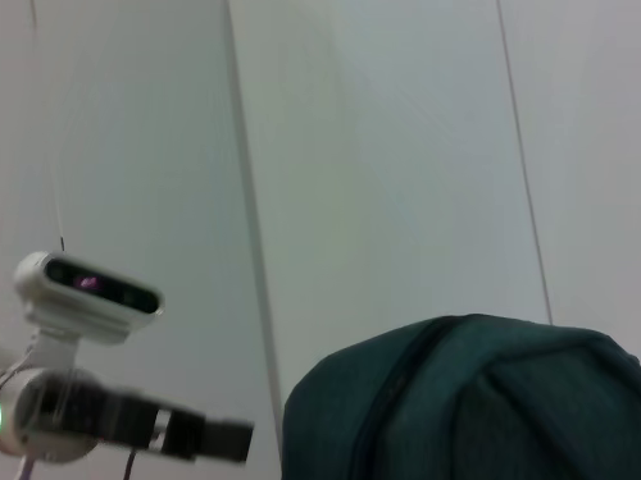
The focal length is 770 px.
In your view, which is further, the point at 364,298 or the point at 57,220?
the point at 57,220

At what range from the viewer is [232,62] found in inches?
63.83

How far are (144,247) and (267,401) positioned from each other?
0.396 m

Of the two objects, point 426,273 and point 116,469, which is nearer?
point 426,273

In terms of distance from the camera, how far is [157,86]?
1585 millimetres

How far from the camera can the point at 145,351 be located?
4.993 ft

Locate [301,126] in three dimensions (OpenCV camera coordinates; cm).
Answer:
(-3.2, -19.6, 132.4)

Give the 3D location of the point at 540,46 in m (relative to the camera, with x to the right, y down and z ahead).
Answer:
(0.217, -0.192, 0.777)

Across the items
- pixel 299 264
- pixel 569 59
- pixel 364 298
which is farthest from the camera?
pixel 299 264

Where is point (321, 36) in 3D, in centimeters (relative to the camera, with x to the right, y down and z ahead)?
(0.1, -32.1, 121.8)

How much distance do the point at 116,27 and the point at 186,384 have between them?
740 mm

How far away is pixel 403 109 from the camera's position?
1.020 metres

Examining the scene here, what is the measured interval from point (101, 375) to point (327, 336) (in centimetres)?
48.1

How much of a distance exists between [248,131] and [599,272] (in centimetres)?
96.5

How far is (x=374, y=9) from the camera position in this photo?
105.7 cm

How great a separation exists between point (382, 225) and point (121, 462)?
0.764 metres

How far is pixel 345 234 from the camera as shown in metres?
1.216

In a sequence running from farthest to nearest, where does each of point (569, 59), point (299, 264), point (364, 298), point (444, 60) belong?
point (299, 264), point (364, 298), point (444, 60), point (569, 59)

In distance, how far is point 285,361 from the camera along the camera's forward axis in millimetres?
1519

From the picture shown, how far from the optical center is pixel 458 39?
895 millimetres

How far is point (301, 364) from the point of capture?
143.4cm

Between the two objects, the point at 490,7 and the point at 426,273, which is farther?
the point at 426,273

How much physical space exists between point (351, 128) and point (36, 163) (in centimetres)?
70.2
